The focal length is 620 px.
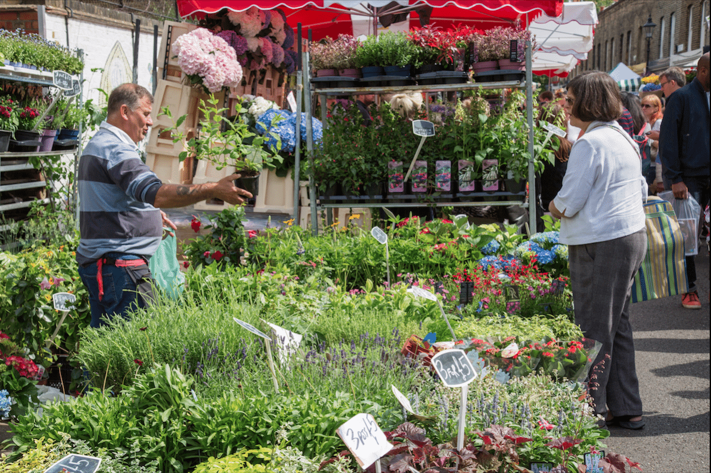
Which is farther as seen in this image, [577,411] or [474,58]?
[474,58]

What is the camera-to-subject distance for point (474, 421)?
2070 mm

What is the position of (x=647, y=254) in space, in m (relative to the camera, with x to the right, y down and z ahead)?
(1.65, 0.10, 3.47)

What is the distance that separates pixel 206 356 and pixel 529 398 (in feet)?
4.17

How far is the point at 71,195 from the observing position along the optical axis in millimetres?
7121

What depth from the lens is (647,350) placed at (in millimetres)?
4914

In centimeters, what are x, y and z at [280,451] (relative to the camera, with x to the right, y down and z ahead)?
(-23, 65, 186)

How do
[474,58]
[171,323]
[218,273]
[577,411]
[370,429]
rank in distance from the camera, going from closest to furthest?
[370,429]
[577,411]
[171,323]
[218,273]
[474,58]

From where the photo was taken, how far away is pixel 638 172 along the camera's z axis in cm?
313

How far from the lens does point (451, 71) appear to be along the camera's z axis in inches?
189

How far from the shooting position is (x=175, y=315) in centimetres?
270

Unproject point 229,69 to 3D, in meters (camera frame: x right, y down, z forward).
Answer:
(-1.15, -1.52, 5.61)

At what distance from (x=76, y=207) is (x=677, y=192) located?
5545mm

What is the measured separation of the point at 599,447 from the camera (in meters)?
2.13

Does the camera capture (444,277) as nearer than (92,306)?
No

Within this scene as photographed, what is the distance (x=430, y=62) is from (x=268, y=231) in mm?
1842

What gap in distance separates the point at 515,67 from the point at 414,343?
9.63ft

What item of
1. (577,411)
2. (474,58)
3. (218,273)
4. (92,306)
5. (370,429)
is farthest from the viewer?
(474,58)

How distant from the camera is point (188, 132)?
19.6ft

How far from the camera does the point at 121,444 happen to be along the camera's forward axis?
6.93 ft

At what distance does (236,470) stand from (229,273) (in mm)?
2157

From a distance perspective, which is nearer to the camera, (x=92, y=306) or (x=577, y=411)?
(x=577, y=411)

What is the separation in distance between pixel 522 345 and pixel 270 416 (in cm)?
112
